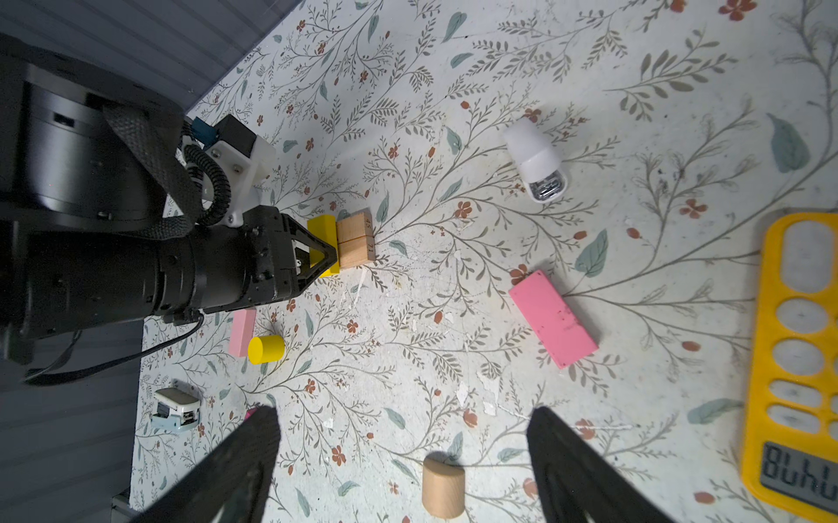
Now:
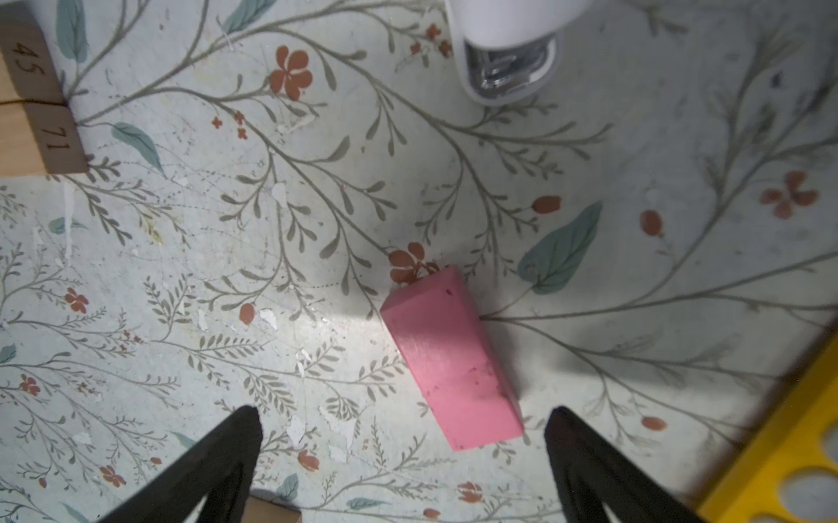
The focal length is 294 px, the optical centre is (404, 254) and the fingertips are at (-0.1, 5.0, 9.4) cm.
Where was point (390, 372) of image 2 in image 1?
[517, 339]
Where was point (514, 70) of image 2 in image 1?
[549, 189]
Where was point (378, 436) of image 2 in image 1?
[515, 388]
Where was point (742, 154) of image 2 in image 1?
[661, 198]
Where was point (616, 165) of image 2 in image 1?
[606, 213]
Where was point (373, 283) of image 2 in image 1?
[503, 287]
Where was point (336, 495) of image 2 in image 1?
[489, 448]
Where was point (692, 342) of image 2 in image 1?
[686, 287]
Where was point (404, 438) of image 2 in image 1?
[531, 387]
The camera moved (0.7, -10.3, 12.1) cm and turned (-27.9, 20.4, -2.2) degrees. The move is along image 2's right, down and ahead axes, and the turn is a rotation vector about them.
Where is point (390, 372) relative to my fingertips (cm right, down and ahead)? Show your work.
In image 1: (517, 339)
Lens distortion: small
With the camera's turn undone = (517, 339) rotated by (27.9, -20.4, 2.2) degrees = (404, 192)
Shift in y = 192 - 372 = -180 px
Pixels from centre = 192 - 254 = -62 px
Depth = (focal length * move down - pixels from centre * move ahead) / shift = (294 * (-10.3) - (-62) * 12.1) / (-180) = (-3028.2 - (-750.2)) / (-180) = -2278 / (-180) = 12.7 cm
Right of the camera ≈ -0.6 cm
Down from the camera ≈ 4.8 cm
Offset = (right, down, depth) - fingertips = (-0.6, 4.8, 12.7) - (-0.1, 5.0, 9.4) = (-0.5, -0.2, 3.3) cm
Between the fingers? no
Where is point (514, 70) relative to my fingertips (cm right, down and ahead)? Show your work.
In image 1: (549, 189)
Lens distortion: small
With the camera's turn undone = (549, 189) rotated by (27.9, -20.4, 2.2) degrees = (458, 29)
Shift in x = 458 - 514 = -56 px
Pixels from centre = 458 - 404 = 54 px
Depth = (focal length * move right - pixels from centre * move ahead) / shift = (294 * 0.7 - 54 * 12.1) / (-56) = (205.8 - 653.4) / (-56) = -447.6 / (-56) = 8.0 cm
Right of the camera ≈ 3.0 cm
Down from the camera ≈ -4.7 cm
Offset = (right, down, depth) - fingertips = (3.0, -4.7, 8.0) - (-0.1, 5.0, 9.4) = (3.1, -9.7, -1.4) cm
Between the fingers? no
